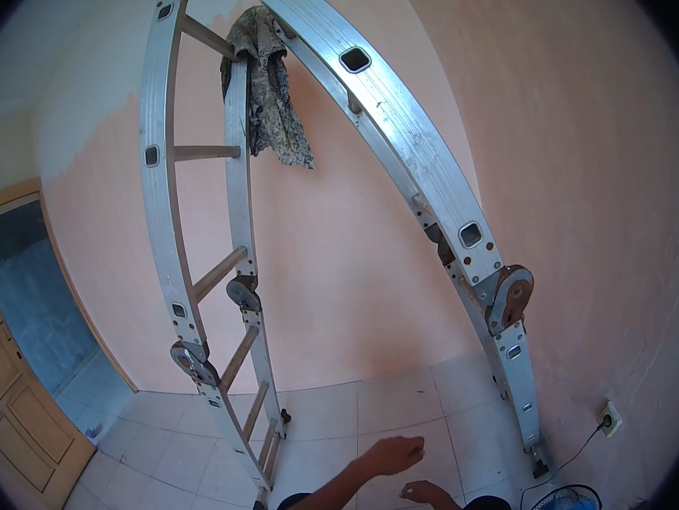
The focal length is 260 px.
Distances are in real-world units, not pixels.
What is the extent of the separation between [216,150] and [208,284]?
278mm

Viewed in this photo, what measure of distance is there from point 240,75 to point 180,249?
46.7cm

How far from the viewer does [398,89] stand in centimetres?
26.4

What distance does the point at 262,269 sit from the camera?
104.1 cm

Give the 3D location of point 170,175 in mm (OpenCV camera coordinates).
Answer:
(-255, -122, 324)

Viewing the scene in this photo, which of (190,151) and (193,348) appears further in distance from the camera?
(193,348)

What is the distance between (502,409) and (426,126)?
1.140m

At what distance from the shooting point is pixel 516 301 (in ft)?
1.152

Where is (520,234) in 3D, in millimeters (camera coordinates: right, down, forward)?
(592, -69, 701)

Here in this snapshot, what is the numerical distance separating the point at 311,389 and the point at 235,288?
85.9 cm

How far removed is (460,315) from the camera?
1.125 m

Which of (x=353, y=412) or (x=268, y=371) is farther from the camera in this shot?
(x=353, y=412)

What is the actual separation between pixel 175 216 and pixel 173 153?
0.321 feet

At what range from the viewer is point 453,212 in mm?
313

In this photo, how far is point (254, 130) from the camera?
0.596 metres

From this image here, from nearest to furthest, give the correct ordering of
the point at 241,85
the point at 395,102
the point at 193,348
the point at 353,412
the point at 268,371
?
the point at 395,102 → the point at 193,348 → the point at 241,85 → the point at 268,371 → the point at 353,412

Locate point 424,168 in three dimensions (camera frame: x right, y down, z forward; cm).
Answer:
(10.4, -10.6, 29.6)

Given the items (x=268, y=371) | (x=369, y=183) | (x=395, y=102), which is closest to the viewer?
(x=395, y=102)

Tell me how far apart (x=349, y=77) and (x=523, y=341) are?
508 mm

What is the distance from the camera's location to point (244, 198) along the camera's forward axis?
624 mm

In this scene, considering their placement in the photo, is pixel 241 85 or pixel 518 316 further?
pixel 241 85

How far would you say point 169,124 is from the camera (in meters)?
0.293

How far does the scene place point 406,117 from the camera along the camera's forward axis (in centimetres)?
27.5
